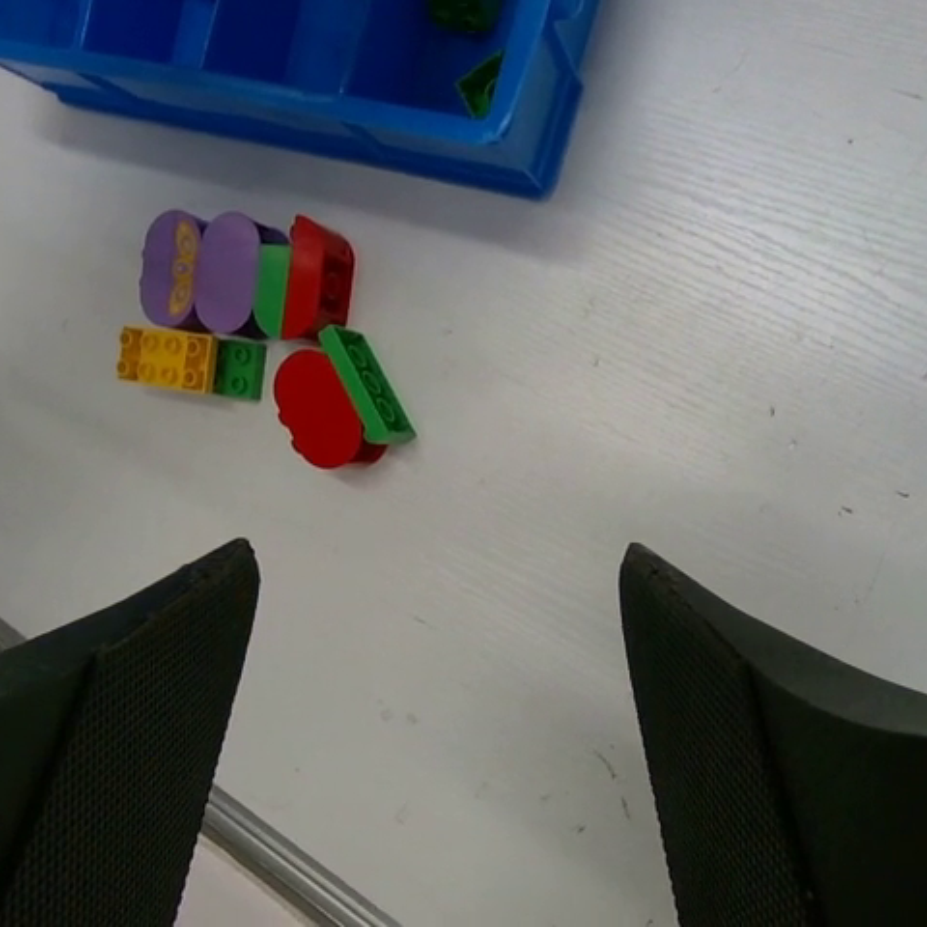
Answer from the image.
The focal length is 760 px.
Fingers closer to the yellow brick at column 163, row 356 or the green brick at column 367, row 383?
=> green brick
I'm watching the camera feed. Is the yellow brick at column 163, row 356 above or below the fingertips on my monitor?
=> above
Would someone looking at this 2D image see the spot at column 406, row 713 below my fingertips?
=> yes
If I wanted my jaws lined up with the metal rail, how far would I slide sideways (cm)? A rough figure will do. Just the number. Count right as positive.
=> -12
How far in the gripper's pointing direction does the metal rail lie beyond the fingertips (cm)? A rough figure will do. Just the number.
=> 3
